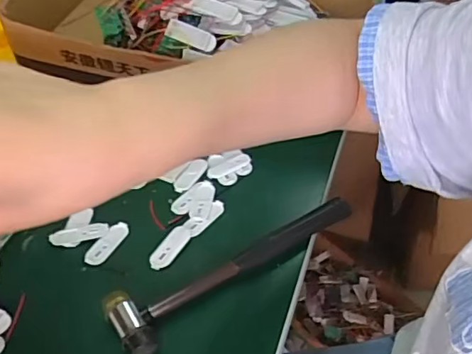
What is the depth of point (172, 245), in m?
0.464
